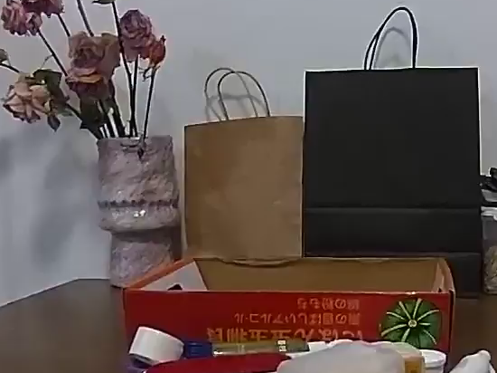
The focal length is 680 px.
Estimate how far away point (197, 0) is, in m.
1.086
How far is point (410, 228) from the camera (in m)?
0.958
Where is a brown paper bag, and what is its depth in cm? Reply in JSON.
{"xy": [240, 163], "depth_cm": 105.4}
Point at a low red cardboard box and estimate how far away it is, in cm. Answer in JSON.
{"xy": [191, 298], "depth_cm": 66.2}
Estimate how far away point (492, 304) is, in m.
0.898
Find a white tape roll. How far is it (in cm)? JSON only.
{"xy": [150, 347], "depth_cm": 57.8}
